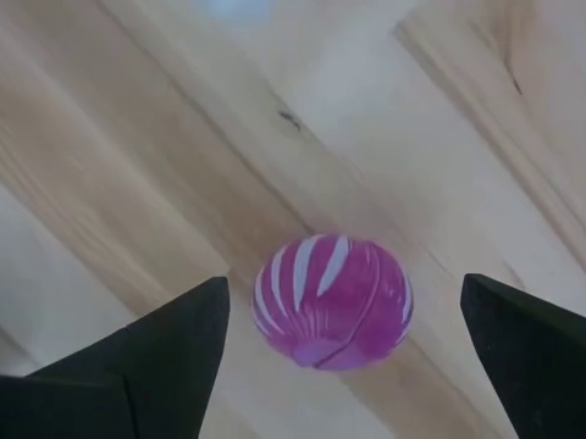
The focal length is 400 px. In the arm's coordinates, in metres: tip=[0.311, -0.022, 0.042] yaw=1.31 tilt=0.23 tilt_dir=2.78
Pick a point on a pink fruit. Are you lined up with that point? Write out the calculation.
Pink fruit: at (333, 298)
Where the gripper would land: (343, 277)
Gap right in the picture ≈ -0.004 m
Gap up in the picture ≈ -0.006 m
Picture right, in the arm's axes = (cos(yaw), sin(yaw)) = (cos(1.31), sin(1.31)) = (0.258, 0.966)
Picture up, in the arm's axes = (-sin(yaw), cos(yaw)) = (-0.966, 0.258)
Move = gap right × picture right + gap up × picture up = -0.004 × (0.258, 0.966) + (-0.006) × (-0.966, 0.258) = (0.005, -0.005) m
Goal = tip + move = (0.311, -0.022) + (0.005, -0.005) = (0.316, -0.027) m
Length of the move = √(0.005² + (-0.005)²) = 0.007 m
Lined up (within 0.02 m)? 0.007 < 0.02, so yes
